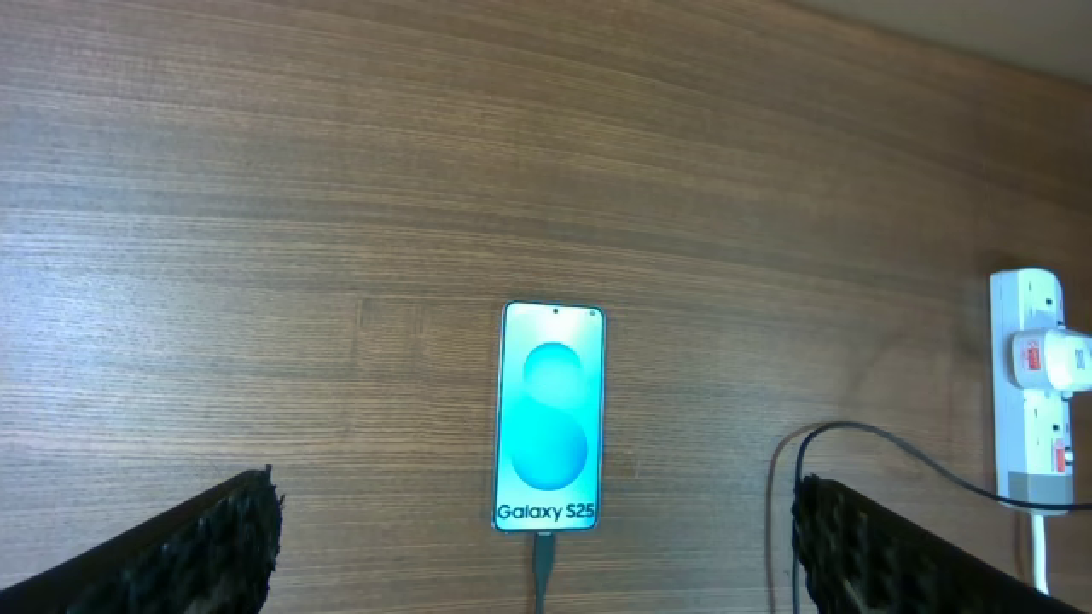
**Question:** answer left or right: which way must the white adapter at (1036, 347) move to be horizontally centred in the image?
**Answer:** left

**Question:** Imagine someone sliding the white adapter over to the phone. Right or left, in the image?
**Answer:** left

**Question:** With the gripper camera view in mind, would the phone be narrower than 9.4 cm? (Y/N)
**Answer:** Y

